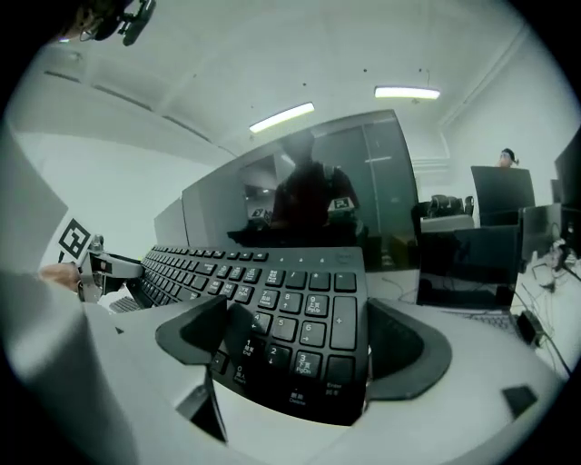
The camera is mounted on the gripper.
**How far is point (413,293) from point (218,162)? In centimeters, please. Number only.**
385.2

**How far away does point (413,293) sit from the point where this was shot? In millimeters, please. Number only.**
181

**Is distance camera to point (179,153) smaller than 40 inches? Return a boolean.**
False

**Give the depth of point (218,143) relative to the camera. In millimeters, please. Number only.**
2755

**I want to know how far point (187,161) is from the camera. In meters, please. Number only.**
2.087

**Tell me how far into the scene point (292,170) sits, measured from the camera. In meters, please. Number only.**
0.239

